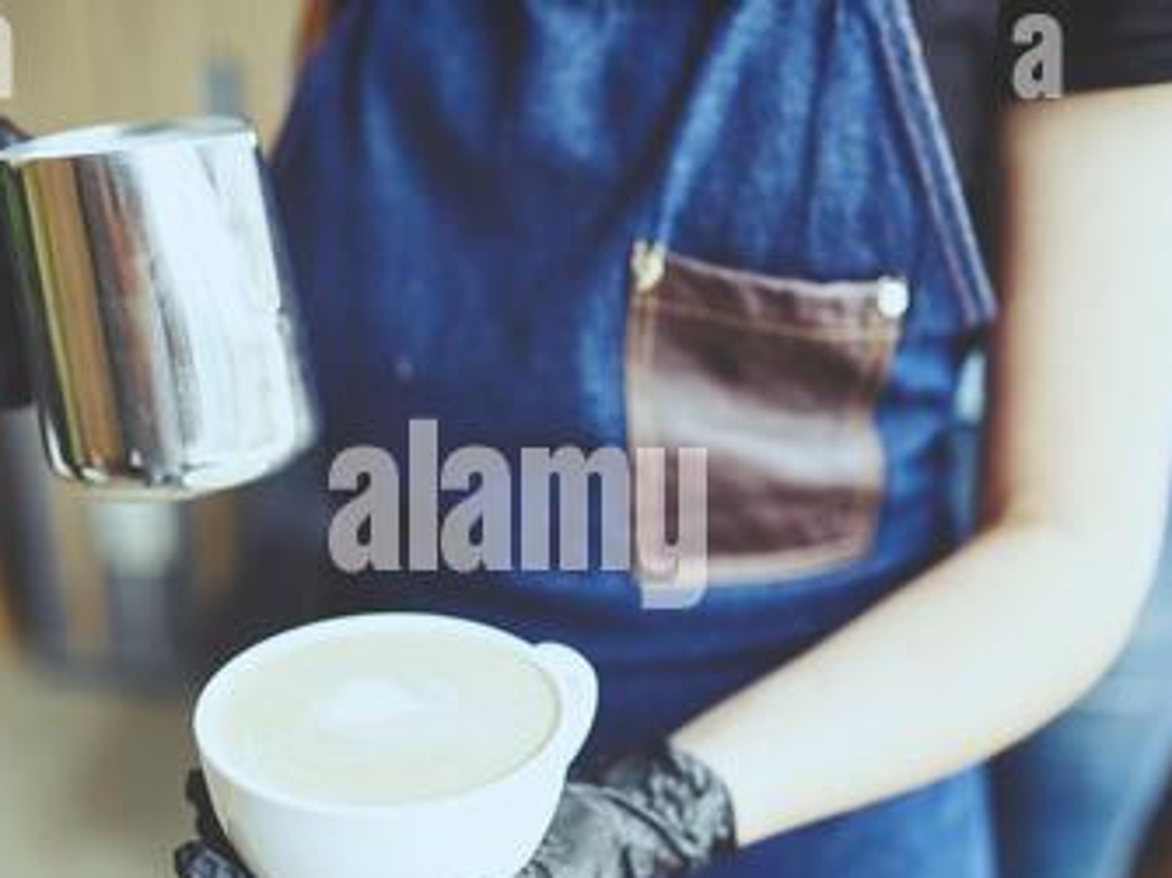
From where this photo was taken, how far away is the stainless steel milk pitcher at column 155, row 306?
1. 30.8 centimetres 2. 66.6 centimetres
2
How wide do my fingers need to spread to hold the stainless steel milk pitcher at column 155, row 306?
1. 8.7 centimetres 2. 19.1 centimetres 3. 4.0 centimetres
1
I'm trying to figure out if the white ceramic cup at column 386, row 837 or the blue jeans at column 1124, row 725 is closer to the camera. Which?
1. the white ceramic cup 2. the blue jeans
1
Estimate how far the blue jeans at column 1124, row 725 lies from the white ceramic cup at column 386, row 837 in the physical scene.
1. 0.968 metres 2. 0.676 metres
2
